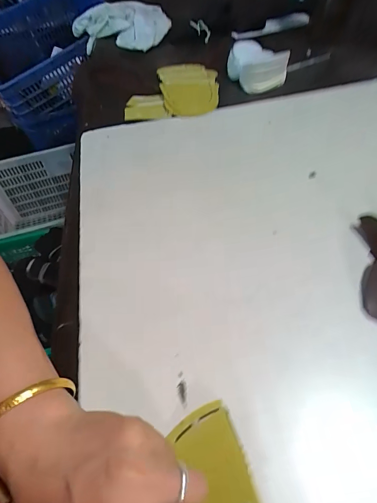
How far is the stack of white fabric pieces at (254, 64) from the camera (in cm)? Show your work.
Opposite edges: (227, 63), (288, 63)
Physical size ≈ 11.4 cm
Size in pixels = 288 - 227 = 61 px
Focal length ≈ 320 px
Distance = focal length × physical size / size in pixels = 320 × 11.4 / 61 = 59.8 cm
